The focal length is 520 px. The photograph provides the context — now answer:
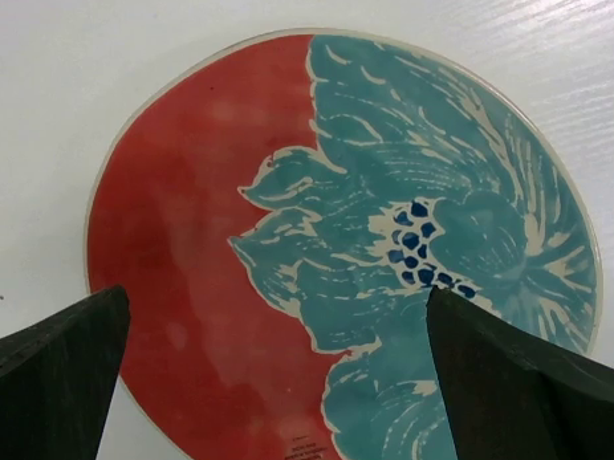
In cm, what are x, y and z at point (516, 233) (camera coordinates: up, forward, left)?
(-0.2, 20.1, -8.1)

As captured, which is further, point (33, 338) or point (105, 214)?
point (105, 214)

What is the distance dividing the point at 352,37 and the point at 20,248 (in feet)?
0.665

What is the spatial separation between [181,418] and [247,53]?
17.2 centimetres

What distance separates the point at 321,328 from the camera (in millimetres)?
235

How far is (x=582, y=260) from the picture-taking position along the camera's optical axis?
0.190 meters

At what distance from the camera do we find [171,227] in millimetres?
231

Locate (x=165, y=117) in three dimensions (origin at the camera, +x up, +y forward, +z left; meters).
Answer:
(0.046, 0.210, 0.058)

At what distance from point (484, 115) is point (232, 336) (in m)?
0.146

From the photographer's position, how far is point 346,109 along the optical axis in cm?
20.1

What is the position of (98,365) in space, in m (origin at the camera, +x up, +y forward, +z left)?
(-0.033, 0.127, 0.051)

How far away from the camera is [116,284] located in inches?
9.31

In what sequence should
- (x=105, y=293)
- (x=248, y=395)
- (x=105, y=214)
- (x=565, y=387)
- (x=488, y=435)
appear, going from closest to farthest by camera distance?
(x=565, y=387) < (x=488, y=435) < (x=105, y=293) < (x=105, y=214) < (x=248, y=395)

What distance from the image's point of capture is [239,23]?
0.215 metres

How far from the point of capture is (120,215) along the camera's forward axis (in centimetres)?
22.6

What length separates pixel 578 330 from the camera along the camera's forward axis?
199 mm

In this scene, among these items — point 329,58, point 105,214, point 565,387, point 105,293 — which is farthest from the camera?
point 105,214

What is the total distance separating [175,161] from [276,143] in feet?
0.144

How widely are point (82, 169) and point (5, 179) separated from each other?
0.150ft

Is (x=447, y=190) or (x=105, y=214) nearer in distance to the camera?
(x=447, y=190)

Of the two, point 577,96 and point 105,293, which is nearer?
point 105,293

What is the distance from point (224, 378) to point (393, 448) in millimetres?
85

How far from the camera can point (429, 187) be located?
0.678ft
